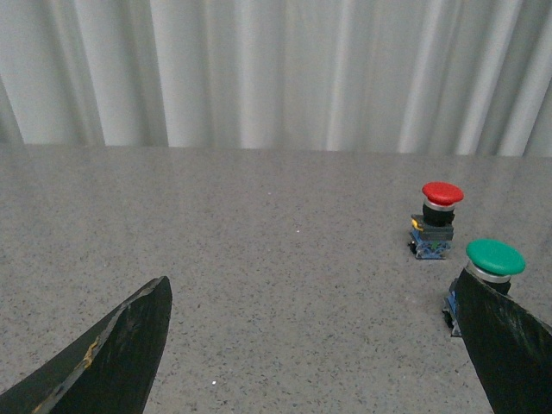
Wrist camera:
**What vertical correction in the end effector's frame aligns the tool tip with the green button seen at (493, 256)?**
Down 8.0 cm

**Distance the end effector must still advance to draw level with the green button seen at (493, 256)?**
11.7 cm

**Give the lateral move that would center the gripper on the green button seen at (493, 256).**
Right 14.7 cm

